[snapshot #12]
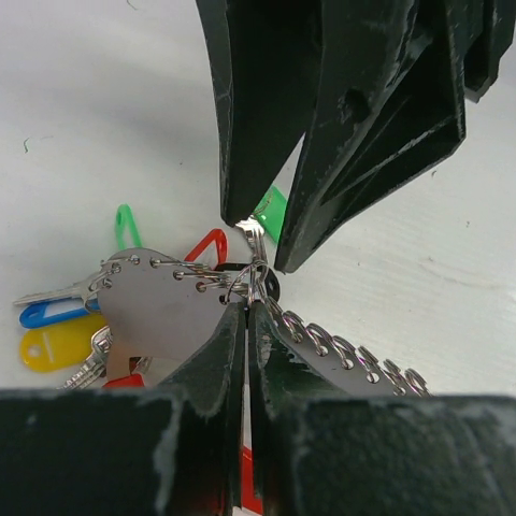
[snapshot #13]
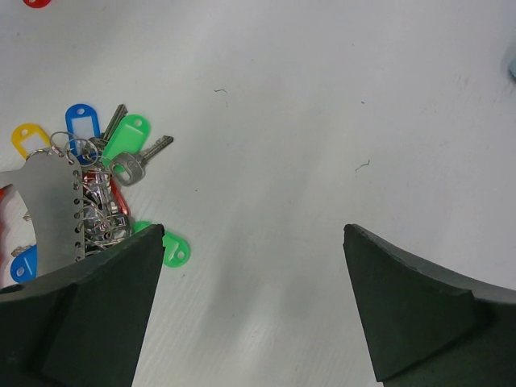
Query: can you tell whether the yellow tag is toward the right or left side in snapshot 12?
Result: left
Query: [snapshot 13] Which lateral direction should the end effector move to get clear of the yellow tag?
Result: right
